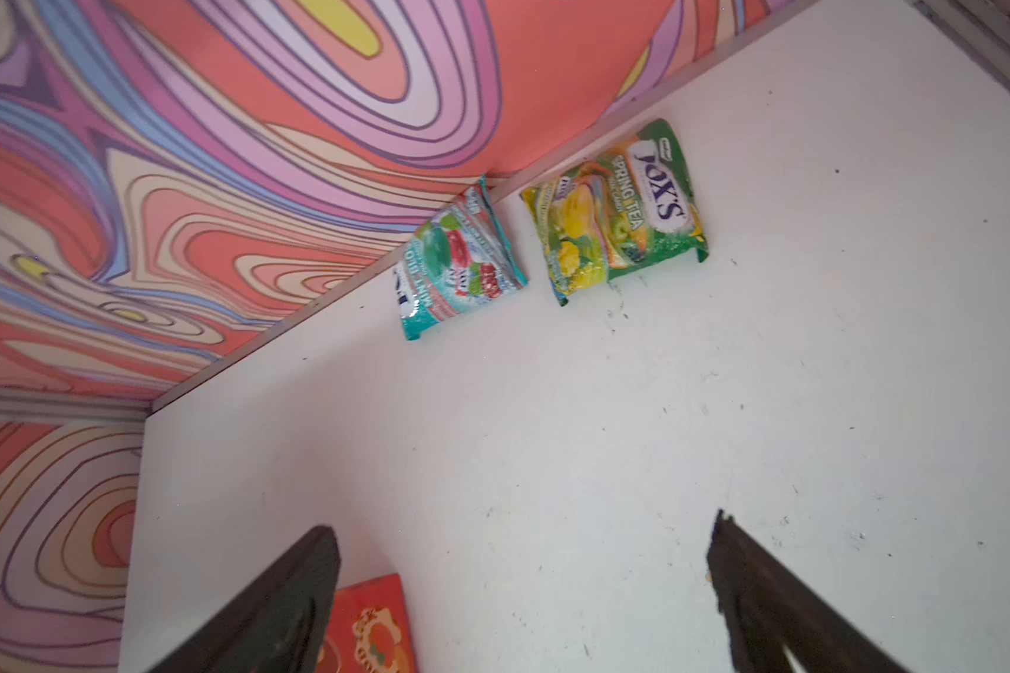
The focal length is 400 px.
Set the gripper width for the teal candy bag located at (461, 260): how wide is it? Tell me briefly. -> About 5.0 inches.
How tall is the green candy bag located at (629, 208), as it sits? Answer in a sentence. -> I'd say 1.7 inches.
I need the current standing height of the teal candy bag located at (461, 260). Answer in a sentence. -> It's 1.9 inches tall.
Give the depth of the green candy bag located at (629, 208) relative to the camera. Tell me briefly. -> 13.5 inches or so.
